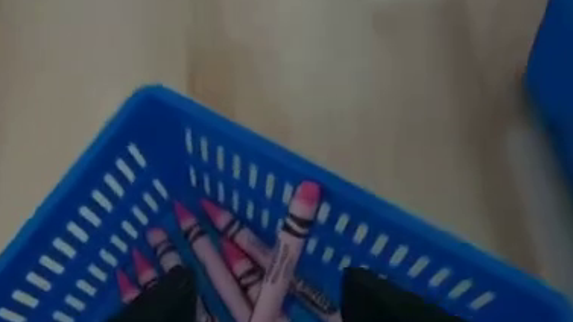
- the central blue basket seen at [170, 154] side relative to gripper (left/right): left
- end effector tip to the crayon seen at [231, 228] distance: 9.1 cm
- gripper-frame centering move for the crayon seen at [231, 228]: left: 1.1 cm, down: 2.2 cm
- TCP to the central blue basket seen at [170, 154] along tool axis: 8.9 cm
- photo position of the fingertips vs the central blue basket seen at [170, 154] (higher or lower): lower
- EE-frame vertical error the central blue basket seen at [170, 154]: up: 0.9 cm
